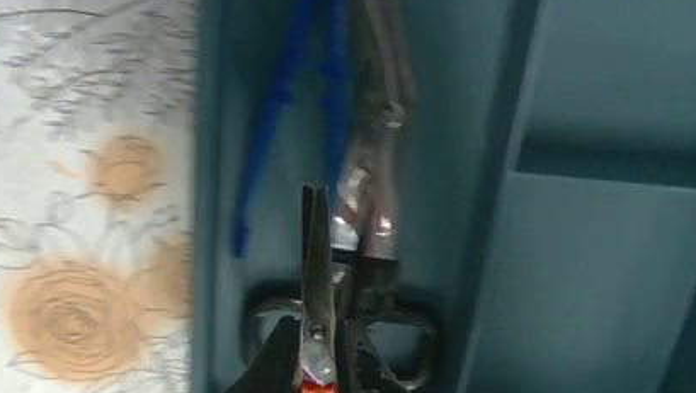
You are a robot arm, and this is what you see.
The tray at (x=649, y=82) sits 20.2 cm from the camera.
The photo places the spot at pixel (x=80, y=235) at a depth of 21.4 cm.
Comparing the spot at pixel (x=274, y=276) and the spot at pixel (x=502, y=169), the more distant object is the spot at pixel (x=274, y=276).
From the viewpoint of this photo, the spot at pixel (x=562, y=16) is 19.4 cm away.
Looking through the camera, the spot at pixel (x=72, y=91) is about 19.7 cm away.
